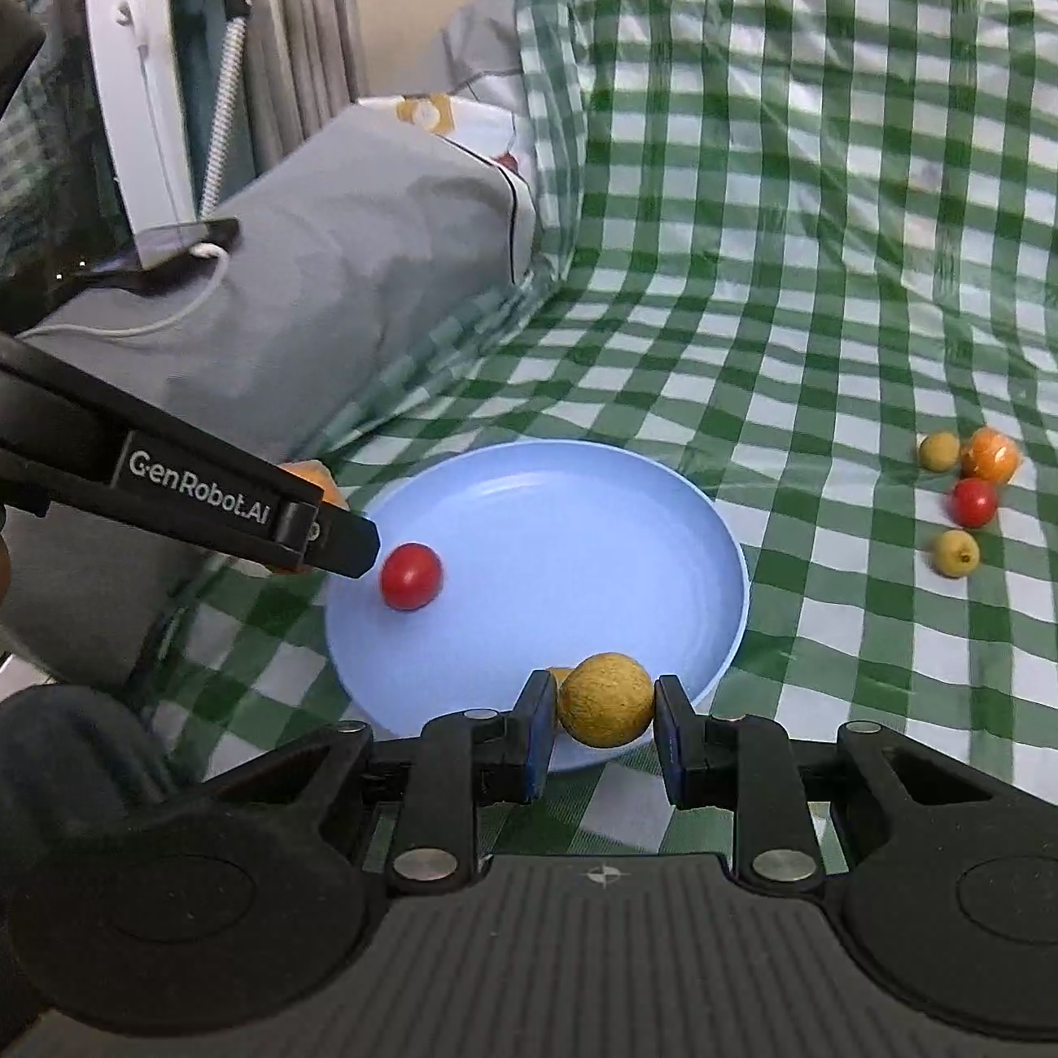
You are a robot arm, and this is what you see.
How far should the jaws open to grab the red cherry tomato? Tell me briefly.
Best guess: 3.2 centimeters.
What depth does the camera see the small tan-yellow fruit at? Answer in a sentence.
The small tan-yellow fruit sits about 13.2 centimeters away.
